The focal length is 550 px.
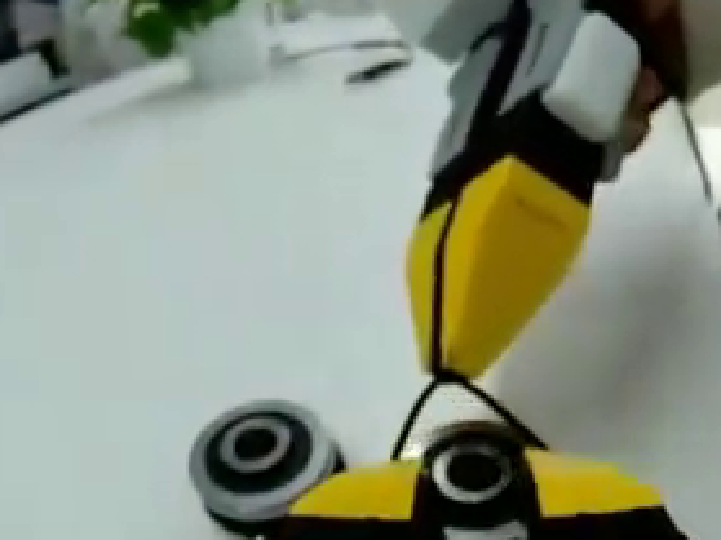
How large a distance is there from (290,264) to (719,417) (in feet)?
0.664

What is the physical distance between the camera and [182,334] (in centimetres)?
23.2

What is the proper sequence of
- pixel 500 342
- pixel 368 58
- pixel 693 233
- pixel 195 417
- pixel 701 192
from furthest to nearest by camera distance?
1. pixel 368 58
2. pixel 701 192
3. pixel 693 233
4. pixel 195 417
5. pixel 500 342

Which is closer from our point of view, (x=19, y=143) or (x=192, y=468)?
(x=192, y=468)

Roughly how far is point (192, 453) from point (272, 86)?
25.71 inches

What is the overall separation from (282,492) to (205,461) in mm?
26

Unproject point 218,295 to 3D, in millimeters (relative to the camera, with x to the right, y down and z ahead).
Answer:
(-68, 13, 256)

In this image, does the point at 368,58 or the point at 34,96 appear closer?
the point at 368,58

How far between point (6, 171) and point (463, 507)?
67.5 cm

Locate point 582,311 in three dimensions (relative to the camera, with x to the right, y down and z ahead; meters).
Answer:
(0.086, 0.017, 0.202)

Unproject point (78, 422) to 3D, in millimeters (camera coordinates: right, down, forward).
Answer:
(-111, 60, 188)

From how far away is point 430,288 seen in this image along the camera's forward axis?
0.135 metres

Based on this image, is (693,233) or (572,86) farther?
(693,233)

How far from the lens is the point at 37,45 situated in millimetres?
2318

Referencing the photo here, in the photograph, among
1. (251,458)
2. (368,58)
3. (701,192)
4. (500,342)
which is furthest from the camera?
(368,58)

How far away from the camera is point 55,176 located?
1.633 ft

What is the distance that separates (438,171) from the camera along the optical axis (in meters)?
0.169

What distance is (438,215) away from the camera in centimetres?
15.0

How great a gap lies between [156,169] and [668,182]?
0.401 meters

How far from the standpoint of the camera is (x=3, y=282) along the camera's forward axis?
303mm

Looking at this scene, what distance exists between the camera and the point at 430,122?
1.502 ft

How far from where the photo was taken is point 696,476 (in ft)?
0.413

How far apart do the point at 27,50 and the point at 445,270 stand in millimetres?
2978
